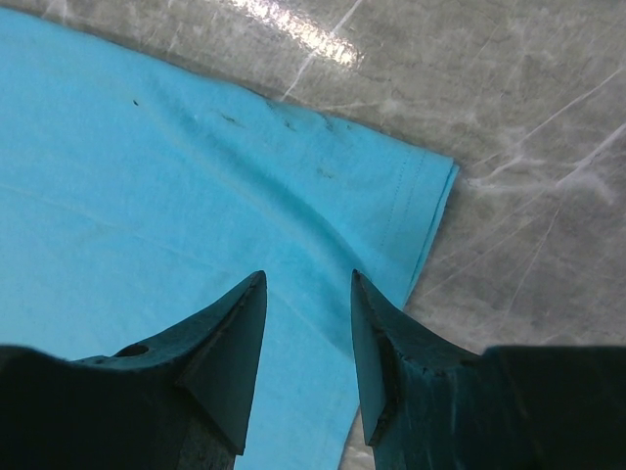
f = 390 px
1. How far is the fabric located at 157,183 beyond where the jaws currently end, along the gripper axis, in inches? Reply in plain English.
The forward distance from the fingertips along the tool axis to the fabric located at 157,183 is 3.1 in.
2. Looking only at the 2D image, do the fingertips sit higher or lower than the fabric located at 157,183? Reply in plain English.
In the 2D image, the fingertips appear lower than the fabric located at 157,183.
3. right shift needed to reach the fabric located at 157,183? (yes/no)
No
